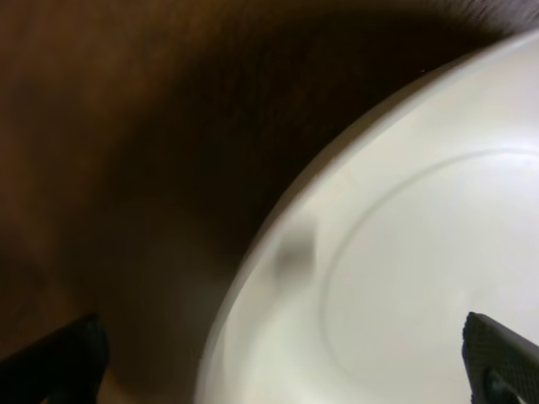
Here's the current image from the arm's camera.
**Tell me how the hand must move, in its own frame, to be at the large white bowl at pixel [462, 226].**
6.5cm to the right, 1.0cm up and 4.1cm forward

